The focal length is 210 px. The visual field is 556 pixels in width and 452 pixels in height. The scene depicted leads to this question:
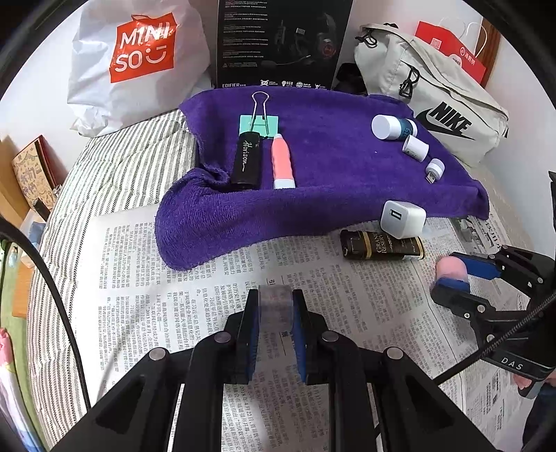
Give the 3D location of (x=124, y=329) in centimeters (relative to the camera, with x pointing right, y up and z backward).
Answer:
(-9.8, -5.7, -10.5)

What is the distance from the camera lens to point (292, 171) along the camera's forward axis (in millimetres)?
171

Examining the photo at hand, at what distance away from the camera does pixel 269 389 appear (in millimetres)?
99

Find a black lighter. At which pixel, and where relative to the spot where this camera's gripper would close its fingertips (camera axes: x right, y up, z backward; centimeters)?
(246, 162), offset (-2.4, 10.2, -4.1)

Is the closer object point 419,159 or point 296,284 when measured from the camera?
point 296,284

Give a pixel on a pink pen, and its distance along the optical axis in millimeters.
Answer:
[282, 162], 175 millimeters

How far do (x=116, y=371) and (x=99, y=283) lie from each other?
66 mm

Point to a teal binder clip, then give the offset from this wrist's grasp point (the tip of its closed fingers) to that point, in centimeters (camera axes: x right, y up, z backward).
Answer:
(259, 123), offset (-1.6, 16.1, -7.3)

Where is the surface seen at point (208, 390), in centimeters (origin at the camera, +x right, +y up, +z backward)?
(-2.0, -4.5, -5.1)

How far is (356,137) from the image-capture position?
24.0 cm

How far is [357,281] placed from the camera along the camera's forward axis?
14.2cm

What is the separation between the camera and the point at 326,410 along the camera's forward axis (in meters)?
0.093

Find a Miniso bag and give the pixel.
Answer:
(135, 63)

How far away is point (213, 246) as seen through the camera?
0.439 ft

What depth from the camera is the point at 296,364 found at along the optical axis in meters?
0.109

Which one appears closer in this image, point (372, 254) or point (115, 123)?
point (372, 254)

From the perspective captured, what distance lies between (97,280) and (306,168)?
0.204 m

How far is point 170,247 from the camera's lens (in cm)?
12.4

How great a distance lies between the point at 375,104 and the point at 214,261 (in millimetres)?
338

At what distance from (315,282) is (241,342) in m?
0.075

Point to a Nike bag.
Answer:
[441, 104]

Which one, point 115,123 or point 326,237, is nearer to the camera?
point 326,237

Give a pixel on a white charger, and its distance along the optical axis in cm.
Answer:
(403, 219), 14.1 cm
